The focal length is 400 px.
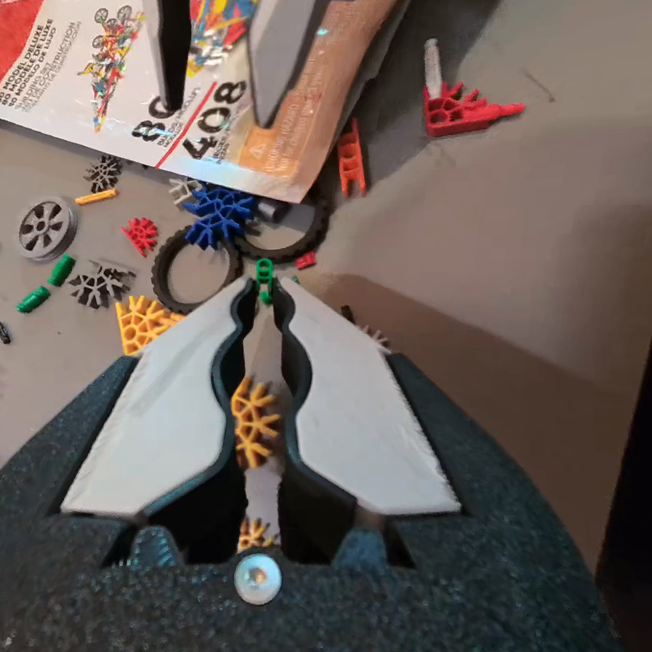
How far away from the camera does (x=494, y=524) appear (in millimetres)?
66

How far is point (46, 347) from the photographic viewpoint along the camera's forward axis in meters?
0.186

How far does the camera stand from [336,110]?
6.79 inches

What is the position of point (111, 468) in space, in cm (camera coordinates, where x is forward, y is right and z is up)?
(6.5, -3.7, -2.5)

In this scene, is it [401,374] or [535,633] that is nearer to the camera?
[535,633]

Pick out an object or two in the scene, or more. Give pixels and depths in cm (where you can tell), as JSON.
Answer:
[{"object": "small green connector", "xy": [264, 274]}, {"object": "white rod", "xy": [433, 69], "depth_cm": 18.4}, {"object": "grey wheel", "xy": [46, 228], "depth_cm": 19.9}]

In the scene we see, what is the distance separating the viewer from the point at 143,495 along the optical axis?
2.42 inches

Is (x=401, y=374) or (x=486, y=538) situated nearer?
(x=486, y=538)

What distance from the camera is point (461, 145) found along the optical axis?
17.9 cm

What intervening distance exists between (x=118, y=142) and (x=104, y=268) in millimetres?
75

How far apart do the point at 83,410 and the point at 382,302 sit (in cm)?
11.8

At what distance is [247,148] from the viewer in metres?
0.181

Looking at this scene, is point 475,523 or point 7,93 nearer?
point 475,523

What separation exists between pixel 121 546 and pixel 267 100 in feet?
0.430

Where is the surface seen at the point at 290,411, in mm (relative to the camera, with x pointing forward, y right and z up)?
(159, -16, -34)

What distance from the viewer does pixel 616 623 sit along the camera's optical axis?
5.33 inches

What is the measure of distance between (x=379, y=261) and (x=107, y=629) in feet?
0.487

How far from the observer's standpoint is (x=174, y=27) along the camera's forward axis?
0.134m
